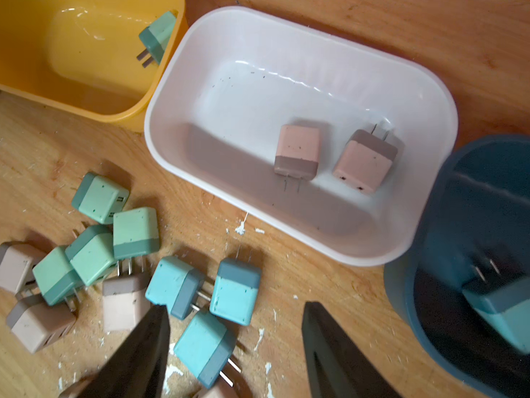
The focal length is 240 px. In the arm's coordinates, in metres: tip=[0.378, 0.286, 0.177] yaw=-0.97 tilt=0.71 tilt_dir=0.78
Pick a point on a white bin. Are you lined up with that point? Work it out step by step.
White bin: at (234, 97)
Going straight down, the gripper lands at: (258, 271)
Error right in the picture ~ -0.025 m
Error up in the picture ~ 0.179 m
Picture right, in the arm's axes = (cos(yaw), sin(yaw)) = (cos(-0.97), sin(-0.97)) = (0.565, -0.825)
Picture up, in the arm's axes = (-sin(yaw), cos(yaw)) = (0.825, 0.565)
Move = error right * picture right + error up * picture up = -0.025 * (0.565, -0.825) + 0.179 * (0.825, 0.565) = (0.134, 0.122) m
Target = tip + move = (0.378, 0.286) + (0.134, 0.122) = (0.512, 0.408) m
Length of the move = sqrt(0.134**2 + 0.122**2) = 0.181 m
Lined up (within 0.02 m)? 0.181 >= 0.02, so no
